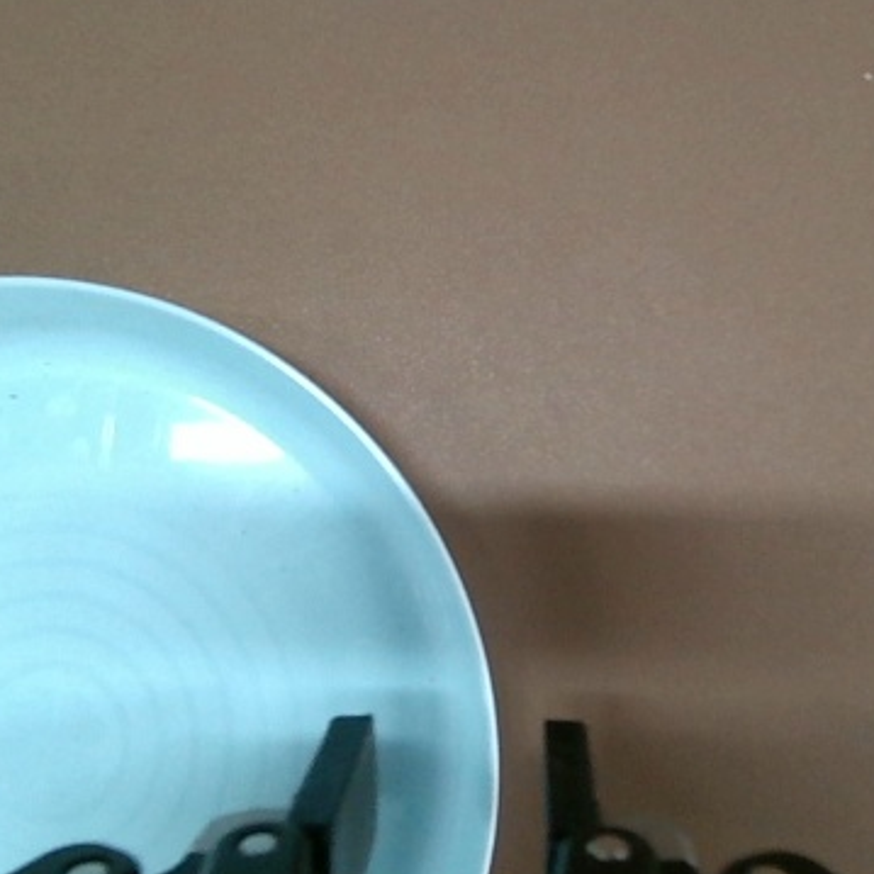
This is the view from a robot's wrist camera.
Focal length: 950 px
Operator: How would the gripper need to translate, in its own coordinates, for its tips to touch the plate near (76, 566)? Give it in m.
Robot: 0.081 m to the left / 0.030 m up / 0.034 m forward
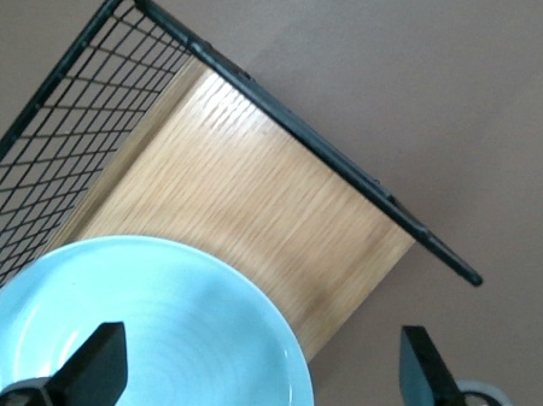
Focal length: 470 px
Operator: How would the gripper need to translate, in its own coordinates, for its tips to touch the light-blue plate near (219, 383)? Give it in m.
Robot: 0.032 m to the left / 0.067 m down / 0.081 m forward
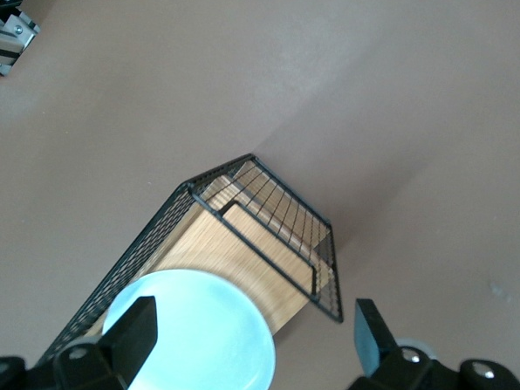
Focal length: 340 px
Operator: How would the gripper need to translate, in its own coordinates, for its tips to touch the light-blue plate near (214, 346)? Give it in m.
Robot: 0.059 m to the left / 0.135 m down / 0.181 m forward
